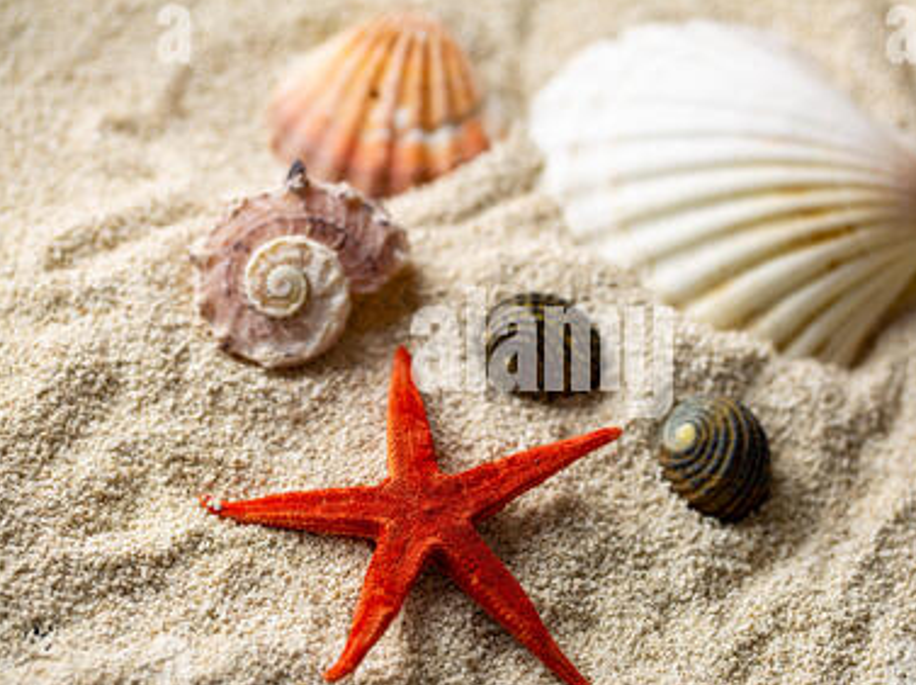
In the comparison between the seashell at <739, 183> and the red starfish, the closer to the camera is the red starfish.
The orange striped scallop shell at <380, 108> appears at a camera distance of 347mm.
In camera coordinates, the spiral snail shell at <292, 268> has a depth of 309mm.
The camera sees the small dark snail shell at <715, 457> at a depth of 306mm.
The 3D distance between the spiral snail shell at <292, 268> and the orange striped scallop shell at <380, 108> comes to 57mm.
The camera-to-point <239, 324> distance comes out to 312mm.
